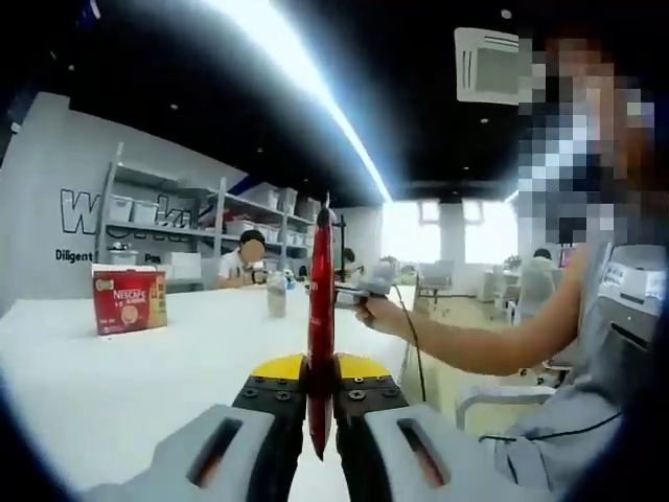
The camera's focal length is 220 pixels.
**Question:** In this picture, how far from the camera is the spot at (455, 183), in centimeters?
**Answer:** 392.9 cm.

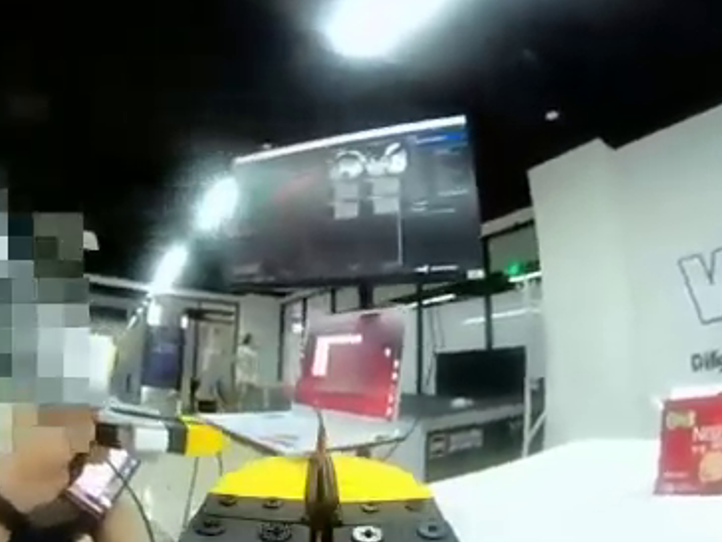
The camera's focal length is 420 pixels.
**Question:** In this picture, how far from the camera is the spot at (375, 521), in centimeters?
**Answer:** 7.4 cm.

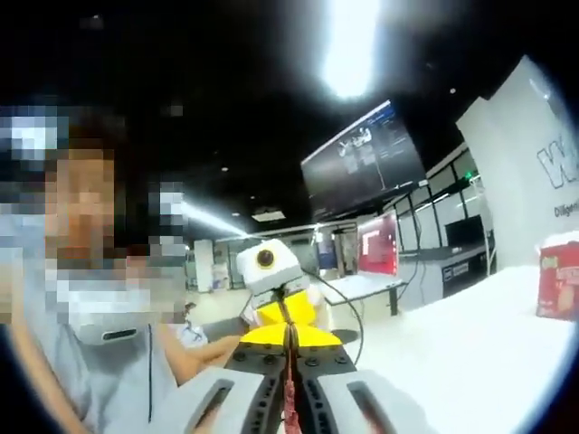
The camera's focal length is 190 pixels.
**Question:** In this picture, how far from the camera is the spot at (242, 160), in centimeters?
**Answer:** 282.0 cm.

